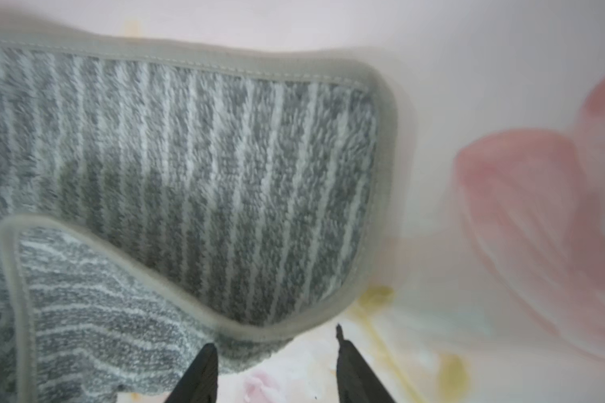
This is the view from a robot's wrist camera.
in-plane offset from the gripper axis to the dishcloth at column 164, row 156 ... 2 in to the left, then 2 in up
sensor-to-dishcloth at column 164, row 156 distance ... 5 in
